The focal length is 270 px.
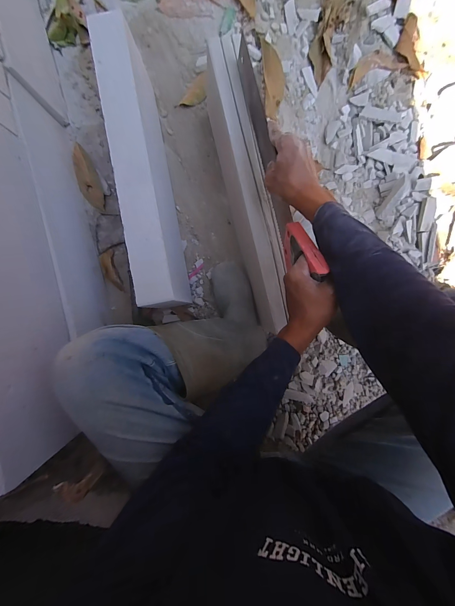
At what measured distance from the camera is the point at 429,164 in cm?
70.0

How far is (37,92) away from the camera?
635mm

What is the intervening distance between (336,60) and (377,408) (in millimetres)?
897

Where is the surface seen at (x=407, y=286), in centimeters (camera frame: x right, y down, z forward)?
(19.9, -1.8, 29.8)

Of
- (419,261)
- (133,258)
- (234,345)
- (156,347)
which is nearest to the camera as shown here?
(156,347)

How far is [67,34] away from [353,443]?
1186 mm

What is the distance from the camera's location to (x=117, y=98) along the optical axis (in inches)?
20.59

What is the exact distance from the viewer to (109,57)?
52.7cm

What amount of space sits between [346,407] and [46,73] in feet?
3.843

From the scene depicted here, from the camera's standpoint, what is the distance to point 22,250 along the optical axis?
0.477 metres

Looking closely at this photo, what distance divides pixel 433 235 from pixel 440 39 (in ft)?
1.771

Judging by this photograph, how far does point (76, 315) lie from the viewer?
58.2 centimetres

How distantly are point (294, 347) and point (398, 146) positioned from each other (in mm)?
679

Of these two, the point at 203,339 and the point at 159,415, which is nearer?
the point at 159,415

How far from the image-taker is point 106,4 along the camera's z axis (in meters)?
0.731

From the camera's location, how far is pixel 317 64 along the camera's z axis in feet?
2.430

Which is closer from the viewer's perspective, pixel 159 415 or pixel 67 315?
pixel 159 415

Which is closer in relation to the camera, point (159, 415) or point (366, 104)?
point (159, 415)

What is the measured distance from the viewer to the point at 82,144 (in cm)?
72.8

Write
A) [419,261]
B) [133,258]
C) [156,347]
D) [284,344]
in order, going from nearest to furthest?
[284,344] < [156,347] < [133,258] < [419,261]

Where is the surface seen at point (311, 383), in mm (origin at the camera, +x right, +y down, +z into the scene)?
(218, 209, 696)

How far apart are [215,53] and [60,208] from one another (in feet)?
1.509

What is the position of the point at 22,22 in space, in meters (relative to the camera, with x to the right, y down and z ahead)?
(-0.484, -0.665, 0.636)
